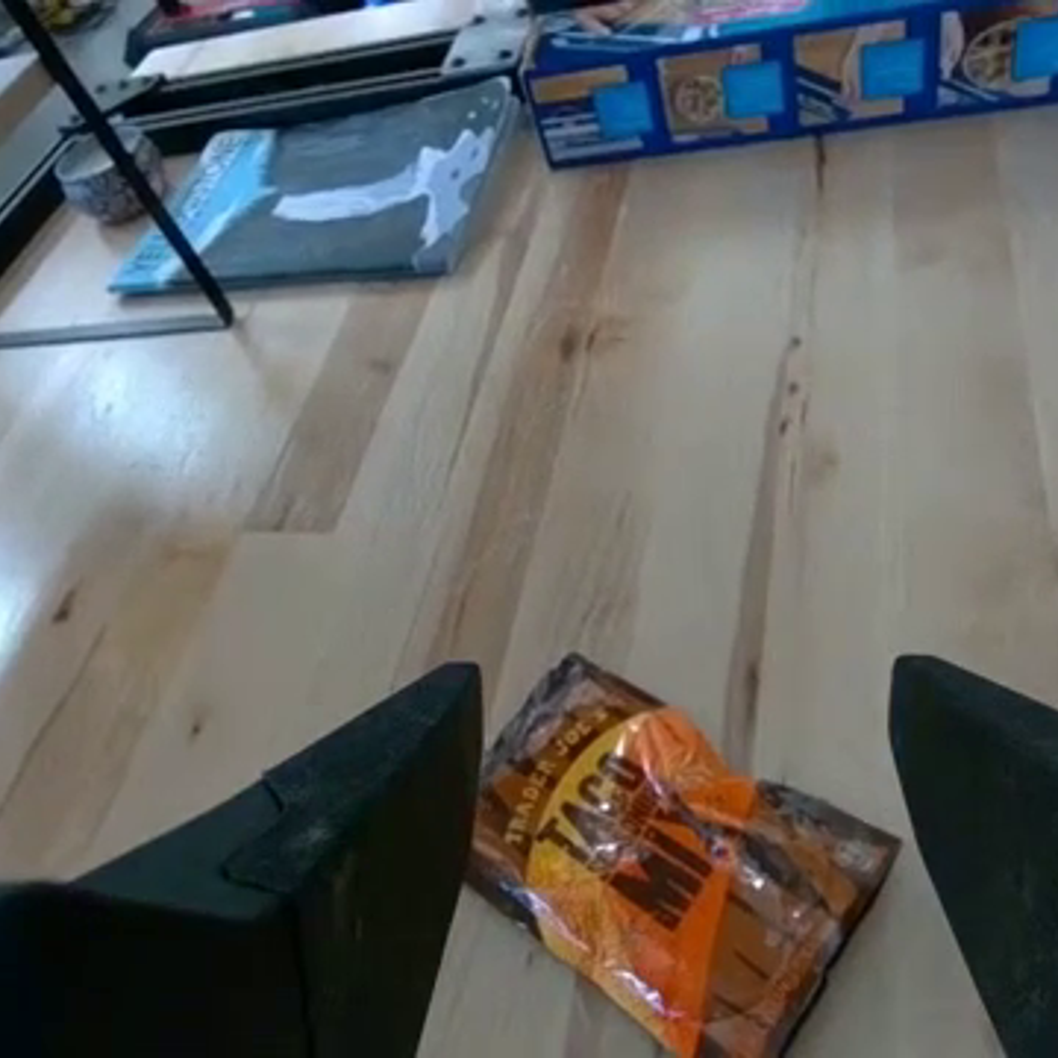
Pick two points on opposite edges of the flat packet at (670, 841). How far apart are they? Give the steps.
True span ~ 7.1 cm
Edge pixels: (589, 980), (722, 755)
Span in pixels = sqrt((722 - 589)**2 + (980 - 755)**2) = 261 px
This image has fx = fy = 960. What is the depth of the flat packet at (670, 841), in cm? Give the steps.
Depth = focal length * true span / span in pixels = 960 * 7.1 / 261 = 26.1 cm
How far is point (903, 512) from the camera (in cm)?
32.8
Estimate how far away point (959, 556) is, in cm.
31.3
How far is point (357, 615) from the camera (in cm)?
35.7
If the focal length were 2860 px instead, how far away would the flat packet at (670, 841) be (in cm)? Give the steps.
Depth = focal length * true span / span in pixels = 2860 * 7.1 / 261 = 77.8 cm
